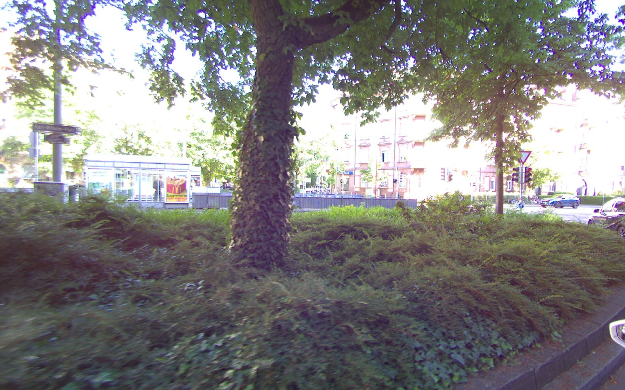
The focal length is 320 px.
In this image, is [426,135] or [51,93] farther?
[426,135]

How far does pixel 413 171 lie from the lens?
46.6 m

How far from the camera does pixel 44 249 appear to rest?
129 inches

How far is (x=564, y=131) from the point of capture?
175 feet

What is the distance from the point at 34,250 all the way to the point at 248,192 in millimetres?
2167

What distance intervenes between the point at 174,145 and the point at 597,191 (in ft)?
220

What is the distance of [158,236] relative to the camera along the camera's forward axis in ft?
15.2

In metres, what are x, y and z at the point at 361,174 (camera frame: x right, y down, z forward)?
(7.54, -3.61, 51.68)

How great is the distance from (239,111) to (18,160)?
178ft

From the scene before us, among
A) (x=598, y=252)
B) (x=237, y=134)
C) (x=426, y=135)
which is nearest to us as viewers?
(x=237, y=134)

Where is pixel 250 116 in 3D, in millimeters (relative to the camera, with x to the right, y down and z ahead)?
(-781, -944, 3878)

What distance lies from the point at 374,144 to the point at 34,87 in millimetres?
46303

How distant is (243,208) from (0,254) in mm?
2478

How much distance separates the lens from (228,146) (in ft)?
13.6

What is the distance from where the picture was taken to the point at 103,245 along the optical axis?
444cm

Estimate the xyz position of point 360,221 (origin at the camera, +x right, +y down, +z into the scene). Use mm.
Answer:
(921, 477, 6476)

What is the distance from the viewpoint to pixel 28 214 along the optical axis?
13.3 ft

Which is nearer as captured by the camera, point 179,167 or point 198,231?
point 198,231

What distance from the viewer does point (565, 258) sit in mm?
4257

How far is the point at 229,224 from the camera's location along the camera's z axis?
3.83m

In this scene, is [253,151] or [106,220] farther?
[106,220]

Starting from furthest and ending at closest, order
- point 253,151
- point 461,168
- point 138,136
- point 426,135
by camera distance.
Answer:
point 461,168
point 138,136
point 426,135
point 253,151

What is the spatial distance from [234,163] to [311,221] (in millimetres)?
3032
